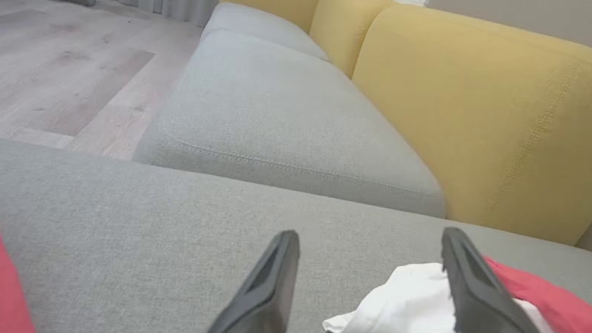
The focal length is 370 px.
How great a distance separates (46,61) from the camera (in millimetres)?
1694

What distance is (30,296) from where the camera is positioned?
23.5cm

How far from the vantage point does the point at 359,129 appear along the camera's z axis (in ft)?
2.585

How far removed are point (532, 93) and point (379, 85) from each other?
28.07 inches

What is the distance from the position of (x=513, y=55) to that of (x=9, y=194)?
790 mm

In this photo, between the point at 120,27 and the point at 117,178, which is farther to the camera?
the point at 120,27

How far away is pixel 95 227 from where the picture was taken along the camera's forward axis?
304mm

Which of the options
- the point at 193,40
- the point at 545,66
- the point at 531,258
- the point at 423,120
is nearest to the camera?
the point at 531,258

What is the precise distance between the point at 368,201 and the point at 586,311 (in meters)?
0.415

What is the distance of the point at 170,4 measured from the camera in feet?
11.317

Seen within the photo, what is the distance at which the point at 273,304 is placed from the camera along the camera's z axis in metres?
0.080

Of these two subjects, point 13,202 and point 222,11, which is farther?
point 222,11

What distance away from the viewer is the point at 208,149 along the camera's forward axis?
1.947 ft

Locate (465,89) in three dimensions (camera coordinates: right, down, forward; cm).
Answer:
(37.8, -17.7, 79.0)

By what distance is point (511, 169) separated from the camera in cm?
62.4

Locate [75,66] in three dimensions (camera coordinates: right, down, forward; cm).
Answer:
(-90.8, -41.3, 175.7)

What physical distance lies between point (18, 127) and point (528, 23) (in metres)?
1.518

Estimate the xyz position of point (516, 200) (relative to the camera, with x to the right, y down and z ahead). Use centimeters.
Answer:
(42.0, 6.2, 63.4)

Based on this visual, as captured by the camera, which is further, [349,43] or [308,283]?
[349,43]

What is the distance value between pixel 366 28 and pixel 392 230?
139.5 centimetres

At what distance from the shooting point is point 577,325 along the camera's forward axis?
0.228 m

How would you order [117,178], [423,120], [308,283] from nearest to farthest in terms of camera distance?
[308,283] → [117,178] → [423,120]

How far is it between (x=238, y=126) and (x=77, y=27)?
2.121 metres
